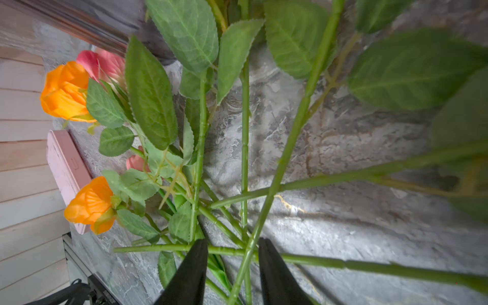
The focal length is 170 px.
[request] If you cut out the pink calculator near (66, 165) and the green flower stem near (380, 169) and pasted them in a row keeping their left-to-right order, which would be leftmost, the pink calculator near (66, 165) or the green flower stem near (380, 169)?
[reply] the pink calculator
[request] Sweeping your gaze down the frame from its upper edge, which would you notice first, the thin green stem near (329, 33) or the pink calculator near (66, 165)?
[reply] the thin green stem
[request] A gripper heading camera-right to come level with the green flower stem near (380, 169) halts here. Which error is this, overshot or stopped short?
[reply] stopped short
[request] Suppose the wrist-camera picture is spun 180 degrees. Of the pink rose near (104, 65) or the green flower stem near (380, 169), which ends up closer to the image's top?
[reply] the green flower stem
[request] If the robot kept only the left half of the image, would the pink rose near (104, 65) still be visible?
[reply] yes
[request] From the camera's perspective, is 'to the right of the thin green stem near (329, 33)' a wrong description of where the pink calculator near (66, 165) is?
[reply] yes
